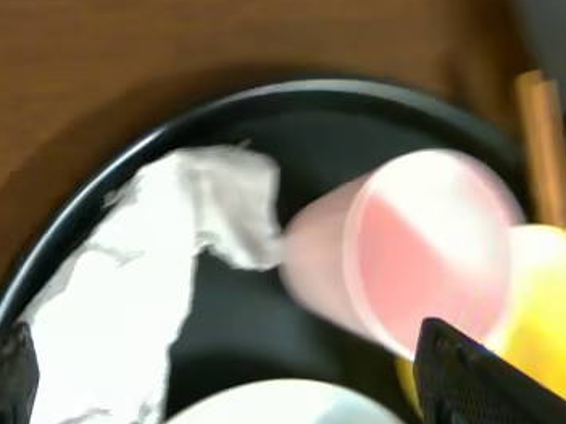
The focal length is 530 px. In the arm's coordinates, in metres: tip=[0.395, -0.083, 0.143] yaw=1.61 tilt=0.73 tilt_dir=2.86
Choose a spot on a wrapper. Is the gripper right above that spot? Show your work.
Wrapper: at (136, 295)
Going straight down, the gripper lands at: (140, 312)
Gap right in the image ≈ -0.003 m
Gap up in the image ≈ 0.007 m
Image right, in the arm's axes = (cos(yaw), sin(yaw)) = (cos(1.61), sin(1.61)) = (-0.039, 0.999)
Image up, in the arm's axes = (-sin(yaw), cos(yaw)) = (-0.999, -0.039)
Move = gap right * image right + gap up * image up = -0.003 * (-0.039, 0.999) + 0.007 * (-0.999, -0.039) = (-0.007, -0.003) m
New position = tip + move = (0.395, -0.083) + (-0.007, -0.003) = (0.388, -0.086) m
Length of the move = sqrt((-0.007)^2 + (-0.003)^2) = 0.008 m
Lined up (within 0.02 m)? 0.008 < 0.02, so yes
